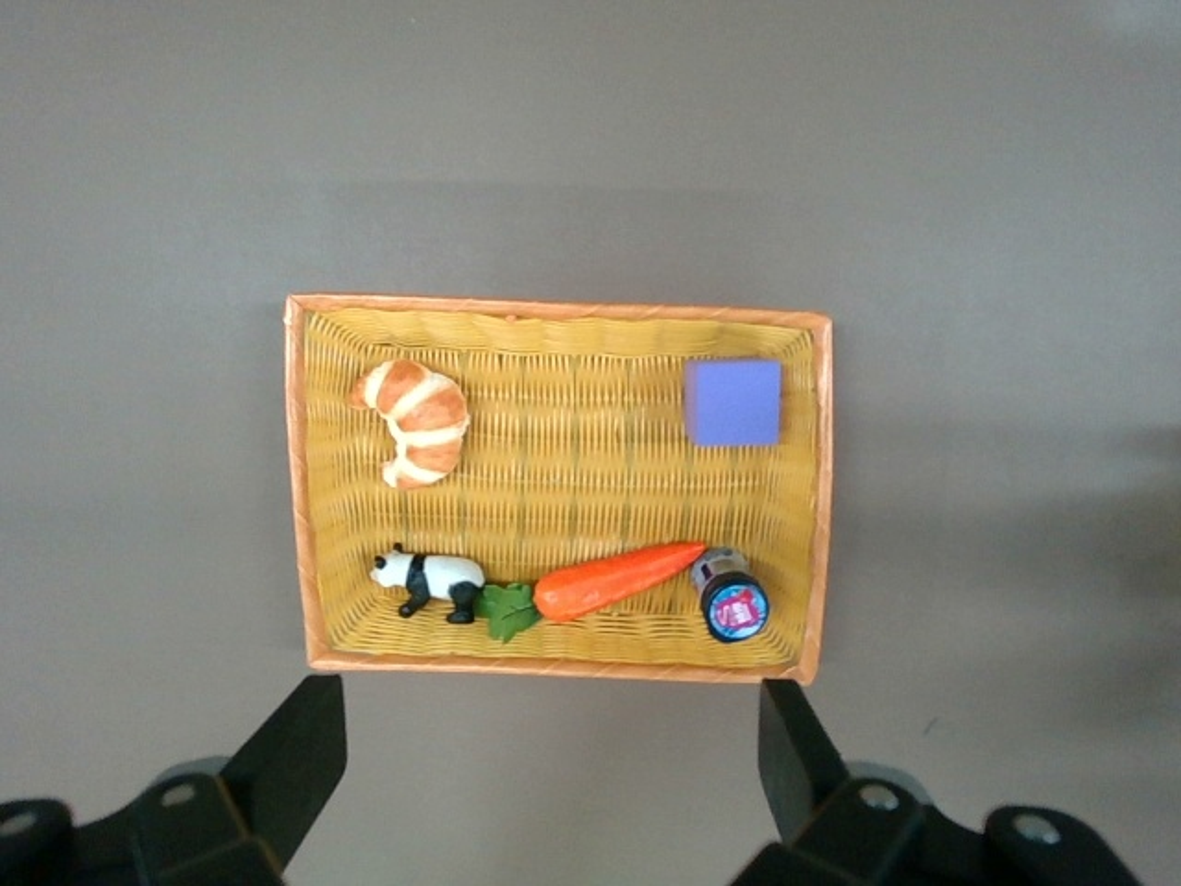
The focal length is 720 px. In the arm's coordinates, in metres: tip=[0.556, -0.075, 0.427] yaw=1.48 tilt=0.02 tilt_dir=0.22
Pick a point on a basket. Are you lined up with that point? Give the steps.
Basket: pixel (580, 469)
Where the gripper would land: (580, 469)
Gap right in the image ≈ -0.001 m
Gap up in the image ≈ 0.000 m
Image right, in the arm's axes = (cos(yaw), sin(yaw)) = (cos(1.48), sin(1.48)) = (0.091, 0.996)
Image up, in the arm's axes = (-sin(yaw), cos(yaw)) = (-0.996, 0.091)
Move = gap right * image right + gap up * image up = -0.001 * (0.091, 0.996) + 0.000 * (-0.996, 0.091) = (0.000, -0.001) m
Target = tip + move = (0.556, -0.075) + (0.000, -0.001) = (0.556, -0.076) m
Distance to move = sqrt(0.000^2 + (-0.001)^2) = 0.001 m
Lined up (within 0.02 m)? 0.001 < 0.02, so yes
